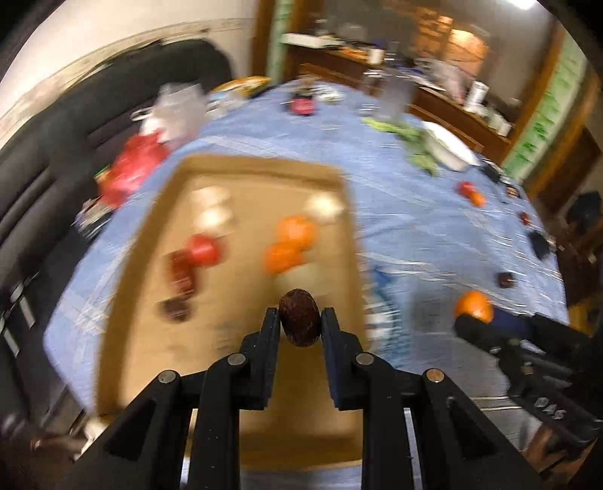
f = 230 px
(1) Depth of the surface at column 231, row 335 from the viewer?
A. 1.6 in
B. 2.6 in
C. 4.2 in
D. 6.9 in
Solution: D.
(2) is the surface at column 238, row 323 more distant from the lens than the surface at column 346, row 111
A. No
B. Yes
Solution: A.
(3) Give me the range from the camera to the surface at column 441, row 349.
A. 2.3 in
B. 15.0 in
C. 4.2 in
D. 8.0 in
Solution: D.
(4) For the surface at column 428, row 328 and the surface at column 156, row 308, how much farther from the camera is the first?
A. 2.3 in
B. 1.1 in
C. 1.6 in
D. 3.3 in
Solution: C.
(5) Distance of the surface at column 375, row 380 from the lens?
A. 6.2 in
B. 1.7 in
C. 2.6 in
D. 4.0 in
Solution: C.
